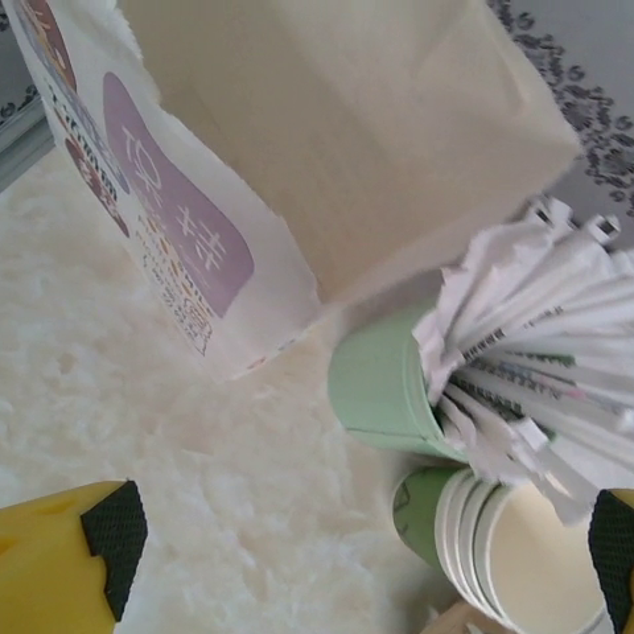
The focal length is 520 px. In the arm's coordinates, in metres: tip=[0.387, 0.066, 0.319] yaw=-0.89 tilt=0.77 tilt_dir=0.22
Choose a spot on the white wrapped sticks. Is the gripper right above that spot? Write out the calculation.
White wrapped sticks: pixel (571, 344)
Where the gripper would land: (197, 452)
Gap right in the image: about 0.182 m
Gap up in the image: about 0.065 m
Image right, in the arm's axes = (cos(yaw), sin(yaw)) = (cos(-0.89), sin(-0.89)) = (0.629, -0.777)
Image up, in the arm's axes = (-sin(yaw), cos(yaw)) = (0.777, 0.629)
Move = gap right * image right + gap up * image up = 0.182 * (0.629, -0.777) + 0.065 * (0.777, 0.629) = (0.165, -0.101) m
New position = tip + move = (0.387, 0.066) + (0.165, -0.101) = (0.552, -0.035) m
Length of the move = sqrt(0.165^2 + (-0.101)^2) = 0.193 m
Lined up (within 0.02 m)? 0.193 >= 0.02, so no
